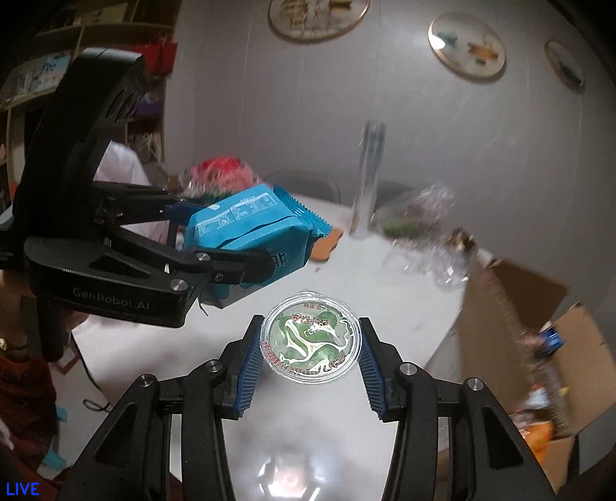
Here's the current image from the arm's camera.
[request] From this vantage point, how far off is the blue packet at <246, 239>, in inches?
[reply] The blue packet at <246, 239> sits about 4.9 inches away.
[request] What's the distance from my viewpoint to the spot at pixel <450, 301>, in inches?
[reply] I'd estimate 16.1 inches.
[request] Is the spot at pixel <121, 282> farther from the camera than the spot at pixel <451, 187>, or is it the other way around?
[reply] The spot at pixel <451, 187> is further away.
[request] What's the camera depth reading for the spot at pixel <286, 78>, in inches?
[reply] Its depth is about 40.2 inches.
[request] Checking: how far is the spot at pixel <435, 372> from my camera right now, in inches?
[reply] About 8.6 inches from the camera.
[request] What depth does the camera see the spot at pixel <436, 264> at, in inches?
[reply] Roughly 19.3 inches.
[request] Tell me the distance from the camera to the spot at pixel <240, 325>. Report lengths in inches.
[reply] 12.7 inches.
